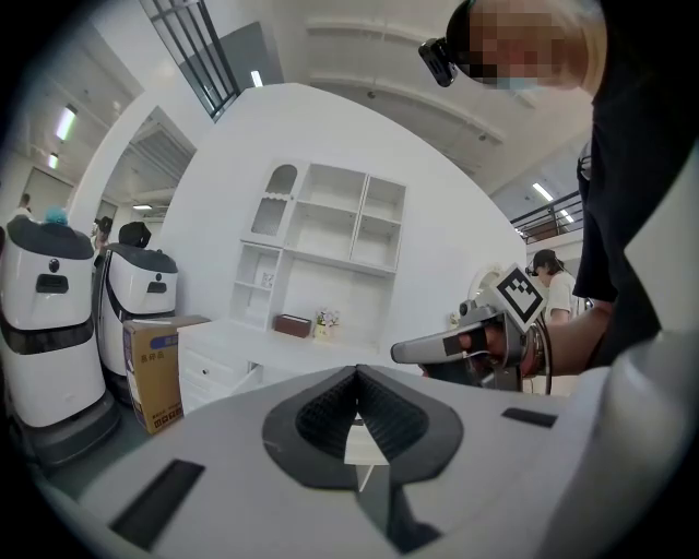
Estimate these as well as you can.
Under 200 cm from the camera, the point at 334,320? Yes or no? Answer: yes
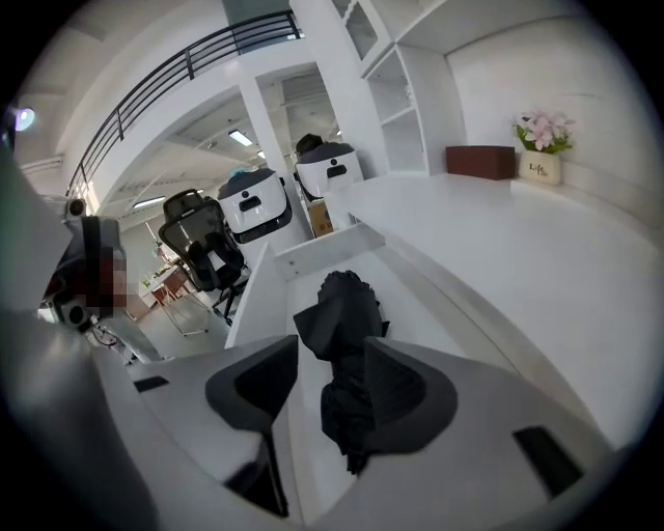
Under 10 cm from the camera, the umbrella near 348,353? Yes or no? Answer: no
